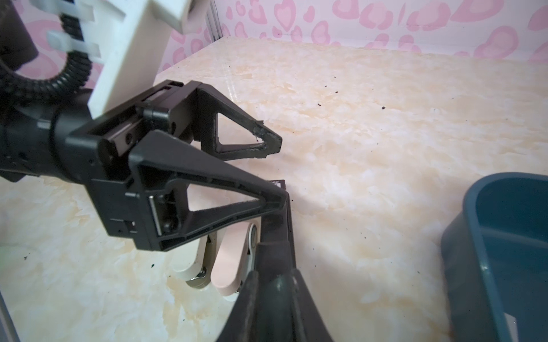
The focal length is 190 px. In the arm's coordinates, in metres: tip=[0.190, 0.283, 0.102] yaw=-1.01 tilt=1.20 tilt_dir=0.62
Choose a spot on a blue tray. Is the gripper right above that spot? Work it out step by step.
Blue tray: at (495, 238)
Going straight down, the gripper lands at: (286, 312)
Gap right in the image ≈ 0.198 m
Gap up in the image ≈ 0.049 m
Image right, in the arm's axes = (cos(yaw), sin(yaw)) = (cos(-1.01), sin(-1.01)) = (0.532, -0.847)
Image up, in the arm's axes = (-sin(yaw), cos(yaw)) = (0.847, 0.532)
Move = gap right × image right + gap up × image up = 0.198 × (0.532, -0.847) + 0.049 × (0.847, 0.532) = (0.147, -0.142) m
Target = tip + move = (0.190, 0.283) + (0.147, -0.142) = (0.337, 0.141) m
Distance to move = √(0.147² + (-0.142)²) = 0.204 m
Lined up (within 0.02 m)? 0.204 ≥ 0.02, so no
